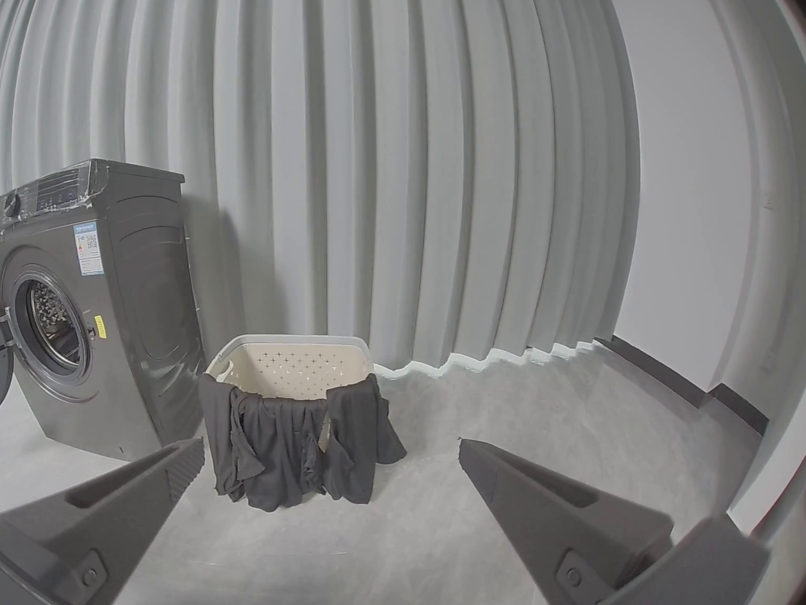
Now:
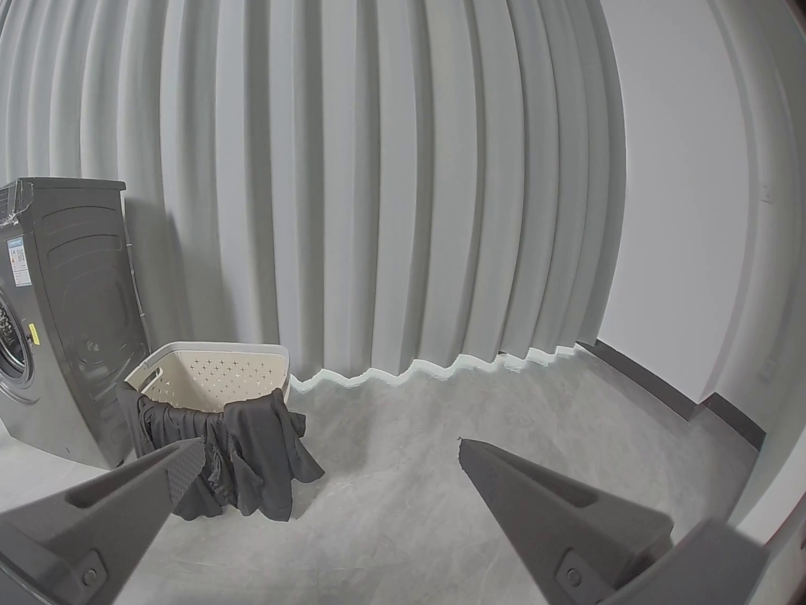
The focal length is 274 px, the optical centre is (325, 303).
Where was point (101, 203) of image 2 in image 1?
[165, 194]
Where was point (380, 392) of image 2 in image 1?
[424, 383]
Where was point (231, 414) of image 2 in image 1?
[335, 399]
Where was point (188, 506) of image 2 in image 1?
[272, 497]
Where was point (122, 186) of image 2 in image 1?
[182, 179]
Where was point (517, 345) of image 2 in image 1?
[543, 340]
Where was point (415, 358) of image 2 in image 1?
[452, 352]
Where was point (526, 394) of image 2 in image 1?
[554, 384]
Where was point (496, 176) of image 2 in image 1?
[529, 183]
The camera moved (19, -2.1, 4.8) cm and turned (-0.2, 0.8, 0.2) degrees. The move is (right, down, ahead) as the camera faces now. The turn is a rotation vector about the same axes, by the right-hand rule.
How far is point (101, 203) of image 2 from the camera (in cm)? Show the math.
Same point in image 1: (165, 194)
Lens distortion: too large to triangulate
Depth by eye: about 65.5 cm
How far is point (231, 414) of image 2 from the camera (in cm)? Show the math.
Same point in image 1: (335, 399)
Lens distortion: too large to triangulate
Depth by eye: about 48.6 cm
